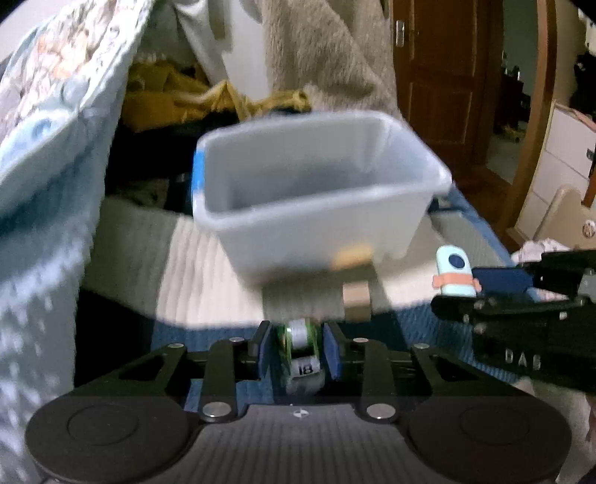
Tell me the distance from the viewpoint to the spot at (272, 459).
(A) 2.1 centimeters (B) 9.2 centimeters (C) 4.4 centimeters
(C)
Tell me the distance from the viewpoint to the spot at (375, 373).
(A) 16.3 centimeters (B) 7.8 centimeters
(B)
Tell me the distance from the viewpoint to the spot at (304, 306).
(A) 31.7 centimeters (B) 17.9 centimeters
(A)
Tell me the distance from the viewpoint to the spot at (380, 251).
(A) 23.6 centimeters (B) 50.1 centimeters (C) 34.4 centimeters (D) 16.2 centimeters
(C)
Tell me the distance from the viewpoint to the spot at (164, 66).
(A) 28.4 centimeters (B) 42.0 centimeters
(B)
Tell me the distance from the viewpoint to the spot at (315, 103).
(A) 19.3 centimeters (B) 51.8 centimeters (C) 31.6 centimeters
(B)
